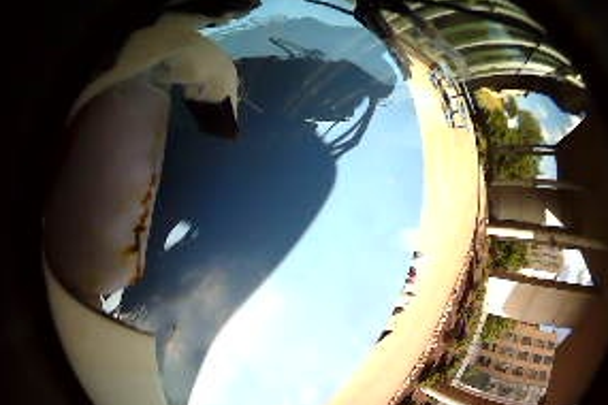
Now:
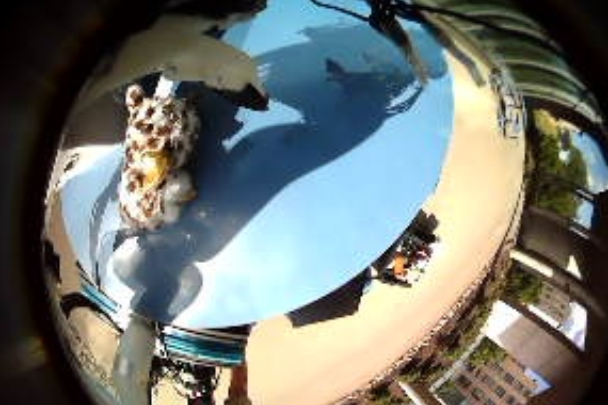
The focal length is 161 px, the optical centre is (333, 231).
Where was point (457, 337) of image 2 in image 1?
[462, 327]
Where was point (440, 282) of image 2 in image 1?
[430, 287]
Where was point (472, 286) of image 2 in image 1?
[460, 276]
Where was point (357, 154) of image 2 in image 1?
[291, 293]
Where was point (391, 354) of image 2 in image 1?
[403, 369]
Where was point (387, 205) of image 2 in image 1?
[358, 321]
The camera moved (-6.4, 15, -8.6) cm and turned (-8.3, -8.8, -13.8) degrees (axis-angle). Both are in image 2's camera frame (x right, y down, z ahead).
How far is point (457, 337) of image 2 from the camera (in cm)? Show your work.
Match in image 1: (462, 327)
Lens distortion: too large to triangulate
Depth by eye ≈ 365.5 cm
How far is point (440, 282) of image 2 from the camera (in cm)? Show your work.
Match in image 1: (430, 287)
Lens distortion: too large to triangulate
Depth by eye ≈ 230.9 cm
